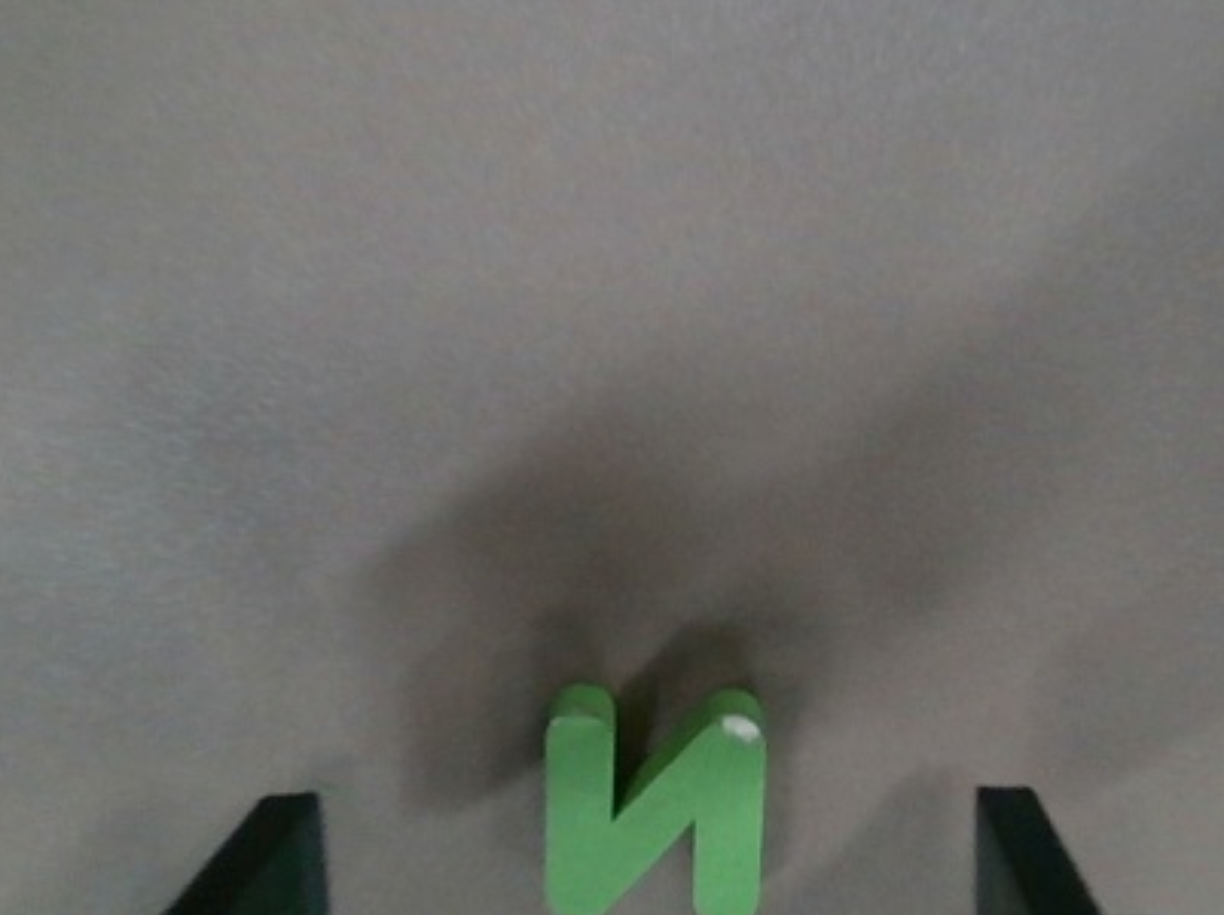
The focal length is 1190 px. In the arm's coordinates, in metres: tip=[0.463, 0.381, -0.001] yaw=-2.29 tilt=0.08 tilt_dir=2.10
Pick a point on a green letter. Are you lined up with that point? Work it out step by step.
Green letter: at (703, 782)
Going straight down, the gripper lands at: (649, 818)
Gap right in the image ≈ 0.008 m
Gap up in the image ≈ 0.009 m
Image right, in the arm's axes = (cos(yaw), sin(yaw)) = (cos(-2.29), sin(-2.29)) = (-0.659, -0.752)
Image up, in the arm's axes = (-sin(yaw), cos(yaw)) = (0.752, -0.659)
Move = gap right · image right + gap up · image up = 0.008 · (-0.659, -0.752) + 0.009 · (0.752, -0.659) = (0.001, -0.012) m
Goal = tip + move = (0.463, 0.381) + (0.001, -0.012) = (0.464, 0.369) m
Distance to move = √(0.001² + (-0.012)²) = 0.012 m
Lined up (within 0.02 m)? 0.012 < 0.02, so yes
